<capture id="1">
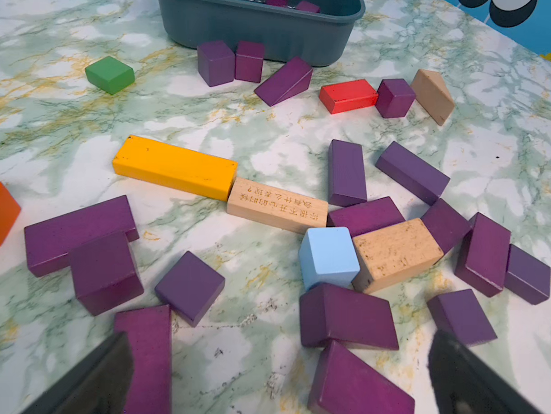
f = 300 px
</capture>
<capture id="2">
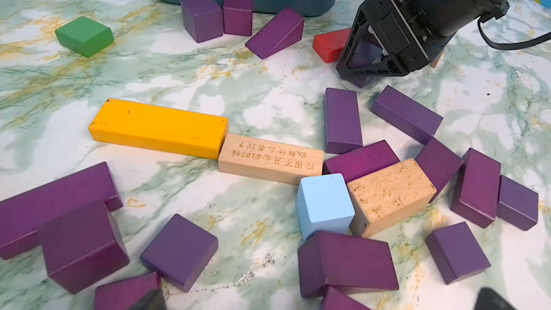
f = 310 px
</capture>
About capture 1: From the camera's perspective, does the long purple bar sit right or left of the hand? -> left
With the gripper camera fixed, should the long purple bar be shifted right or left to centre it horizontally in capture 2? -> left
